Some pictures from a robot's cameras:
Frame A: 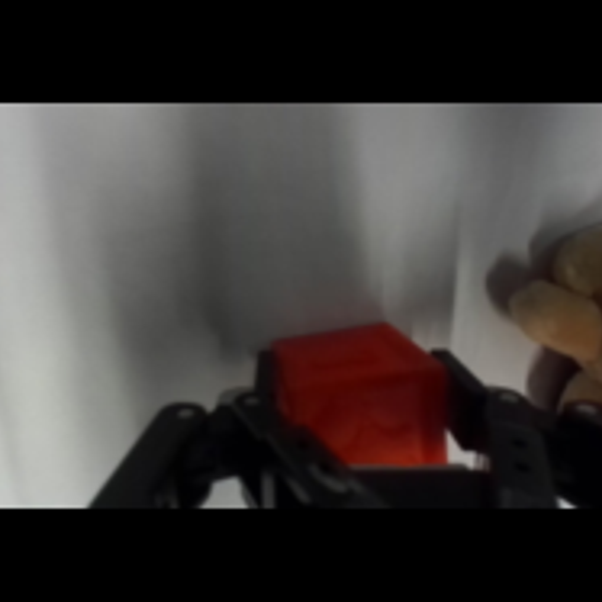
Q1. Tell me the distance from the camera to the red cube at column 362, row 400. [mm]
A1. The camera's distance to the red cube at column 362, row 400 comes out to 122 millimetres.

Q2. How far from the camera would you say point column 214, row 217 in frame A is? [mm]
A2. The depth of point column 214, row 217 in frame A is 156 millimetres.

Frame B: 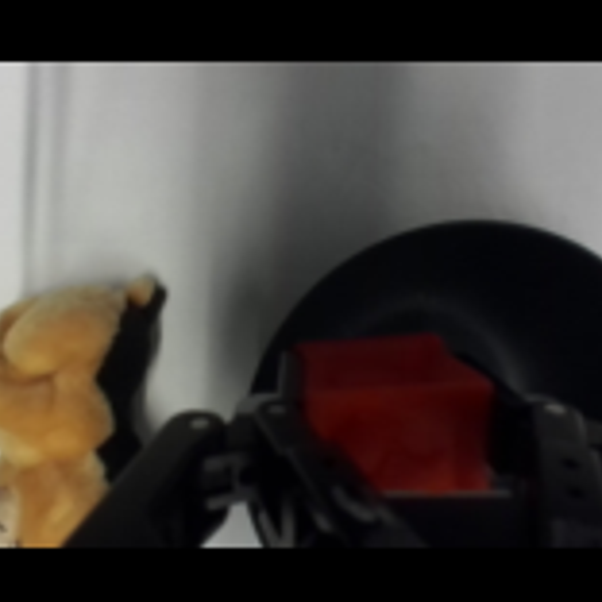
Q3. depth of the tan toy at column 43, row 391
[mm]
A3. The scene depth at the tan toy at column 43, row 391 is 170 millimetres.

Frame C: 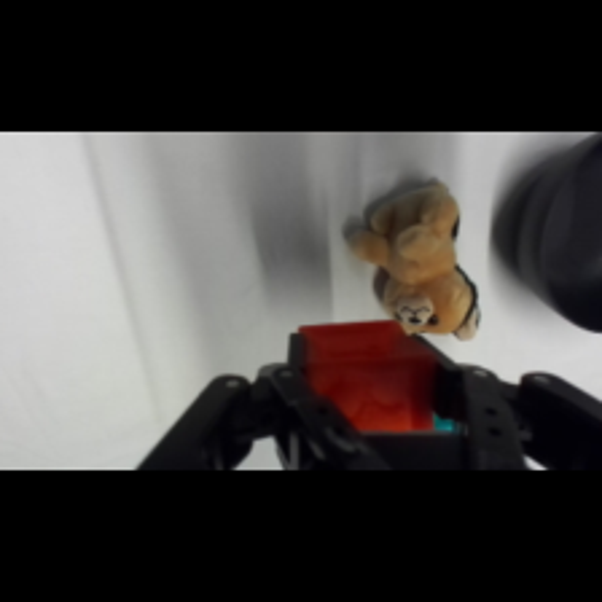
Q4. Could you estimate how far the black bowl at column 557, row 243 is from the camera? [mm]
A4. The z-distance from the camera to the black bowl at column 557, row 243 is 310 millimetres.

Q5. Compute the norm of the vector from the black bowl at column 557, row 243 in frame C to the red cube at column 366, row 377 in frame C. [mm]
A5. The actual distance between the black bowl at column 557, row 243 in frame C and the red cube at column 366, row 377 in frame C is close to 301 millimetres.

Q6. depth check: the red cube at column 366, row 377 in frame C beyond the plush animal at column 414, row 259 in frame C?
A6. no

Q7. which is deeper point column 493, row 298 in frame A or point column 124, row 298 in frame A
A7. Checking point column 493, row 298 in frame A against point column 124, row 298 in frame A, the farther from the camera turns out to be point column 493, row 298 in frame A.

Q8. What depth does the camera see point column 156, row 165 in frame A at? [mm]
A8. The distance between the lens and point column 156, row 165 in frame A is 149 millimetres.

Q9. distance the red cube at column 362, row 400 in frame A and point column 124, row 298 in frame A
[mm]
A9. Going straight from the red cube at column 362, row 400 in frame A to point column 124, row 298 in frame A covers 103 millimetres.

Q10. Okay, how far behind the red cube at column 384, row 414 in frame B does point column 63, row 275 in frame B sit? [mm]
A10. From the viewpoint, point column 63, row 275 in frame B is farther than the red cube at column 384, row 414 in frame B by approximately 103 millimetres.

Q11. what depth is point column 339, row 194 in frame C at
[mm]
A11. The depth of point column 339, row 194 in frame C is 281 millimetres.

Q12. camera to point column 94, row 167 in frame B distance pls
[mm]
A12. Point column 94, row 167 in frame B is at a depth of 223 millimetres.

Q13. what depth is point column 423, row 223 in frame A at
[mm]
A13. The camera is separated from point column 423, row 223 in frame A by 169 millimetres.

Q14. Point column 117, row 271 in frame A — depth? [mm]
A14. The camera sees point column 117, row 271 in frame A at a depth of 155 millimetres.

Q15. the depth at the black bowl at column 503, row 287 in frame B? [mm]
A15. The scene depth at the black bowl at column 503, row 287 in frame B is 211 millimetres.

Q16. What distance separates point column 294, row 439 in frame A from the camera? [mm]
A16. The distance between the lens and point column 294, row 439 in frame A is 88 millimetres.

